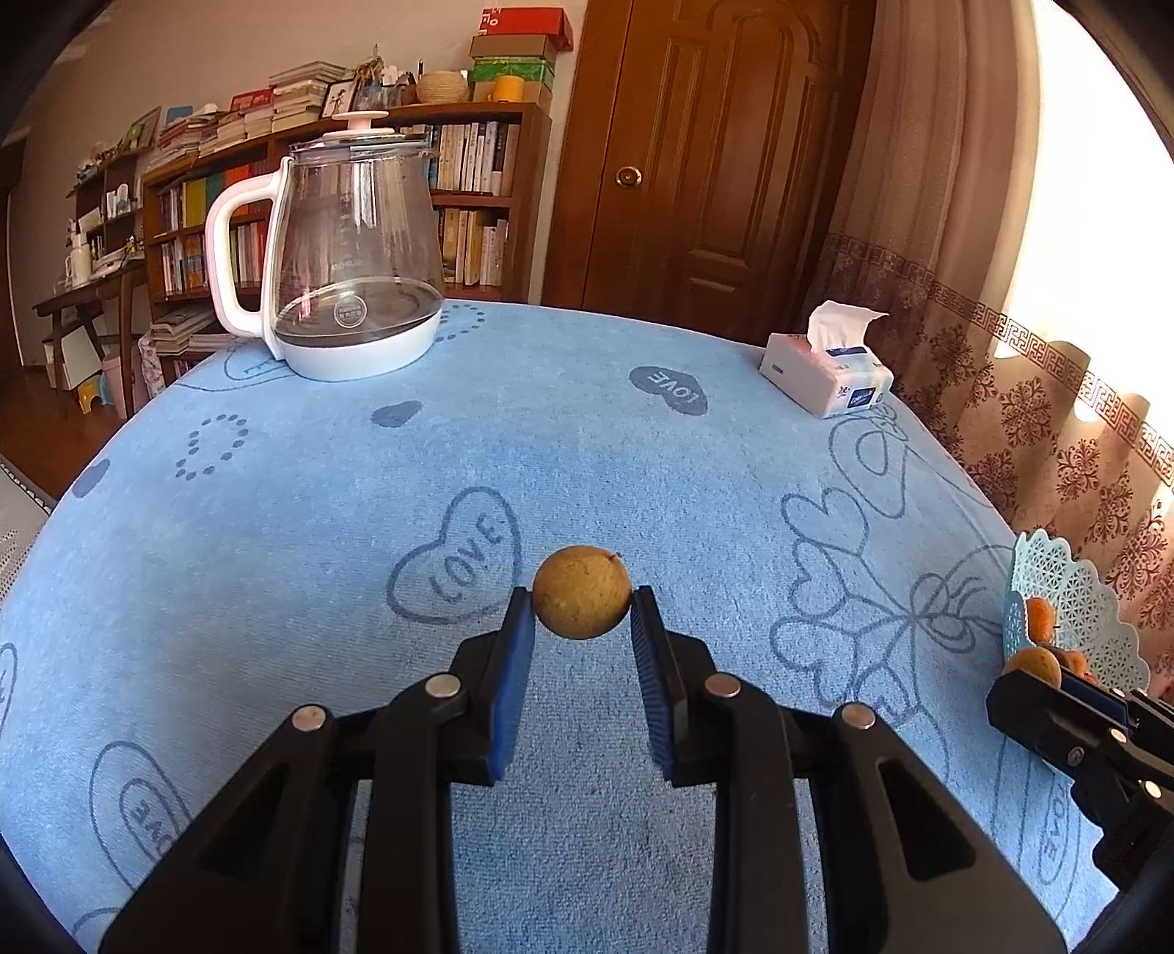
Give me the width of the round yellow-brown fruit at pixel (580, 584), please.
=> 2.5 cm.
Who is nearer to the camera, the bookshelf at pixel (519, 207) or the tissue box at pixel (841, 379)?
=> The tissue box.
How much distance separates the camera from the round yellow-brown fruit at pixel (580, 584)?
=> 11.1 cm.
